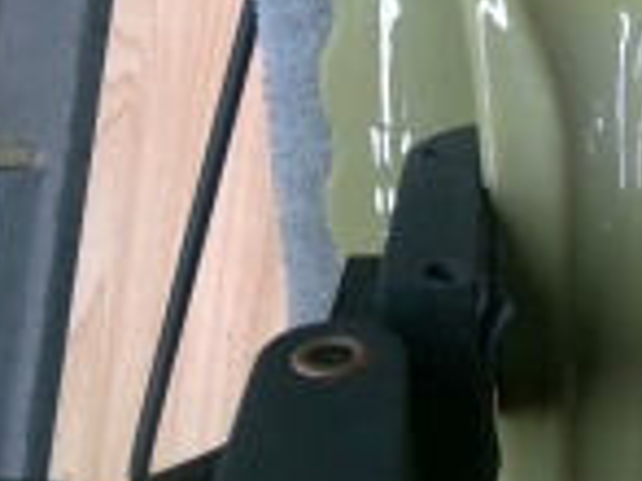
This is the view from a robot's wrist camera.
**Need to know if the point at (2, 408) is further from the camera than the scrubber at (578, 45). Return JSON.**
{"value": true}

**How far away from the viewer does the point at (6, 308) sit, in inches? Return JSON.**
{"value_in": 55.6}

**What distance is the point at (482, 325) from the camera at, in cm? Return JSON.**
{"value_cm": 7.8}

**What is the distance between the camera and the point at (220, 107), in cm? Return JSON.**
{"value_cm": 35.0}

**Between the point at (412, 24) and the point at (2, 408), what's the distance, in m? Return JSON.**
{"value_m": 1.431}

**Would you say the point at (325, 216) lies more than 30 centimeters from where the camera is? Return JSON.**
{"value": false}

